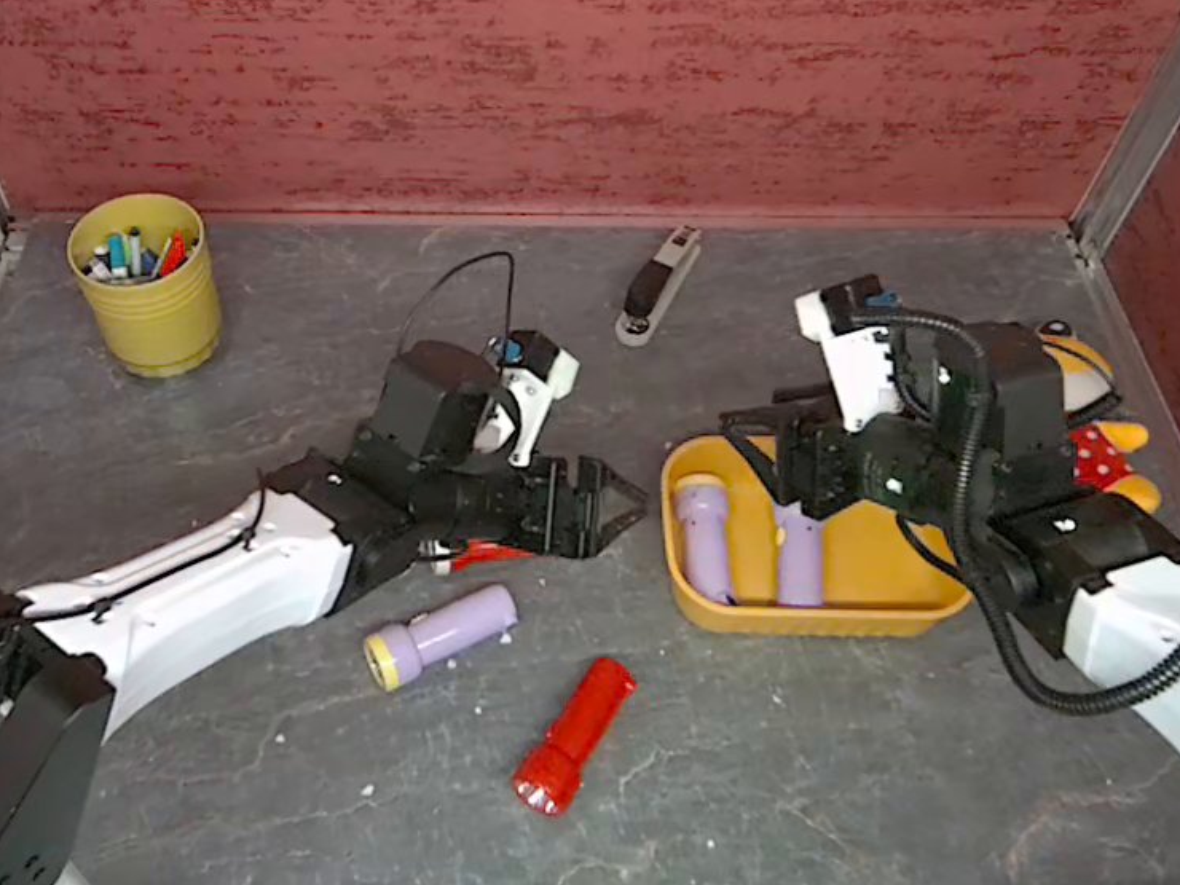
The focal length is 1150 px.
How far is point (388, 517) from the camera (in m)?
0.650
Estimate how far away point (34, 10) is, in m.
1.065
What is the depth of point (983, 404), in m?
0.607
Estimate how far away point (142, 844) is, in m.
0.840
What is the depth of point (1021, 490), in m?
0.627
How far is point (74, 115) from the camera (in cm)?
116.2
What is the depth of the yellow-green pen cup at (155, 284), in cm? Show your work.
Endpoints: (111, 196), (199, 373)
Actual size ≈ 17.8 cm
Size in pixels = √((199 − 111)² + (373 − 196)²) = 198 px
Distance from the camera = focal length × actual size / size in pixels = 1150 × 17.8 / 198 = 103.4 cm
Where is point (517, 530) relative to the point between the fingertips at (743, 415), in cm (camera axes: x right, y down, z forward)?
-16.1, 7.3, -4.8
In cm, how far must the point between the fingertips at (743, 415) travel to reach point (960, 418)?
21.1
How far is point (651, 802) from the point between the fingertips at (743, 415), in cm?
30.0
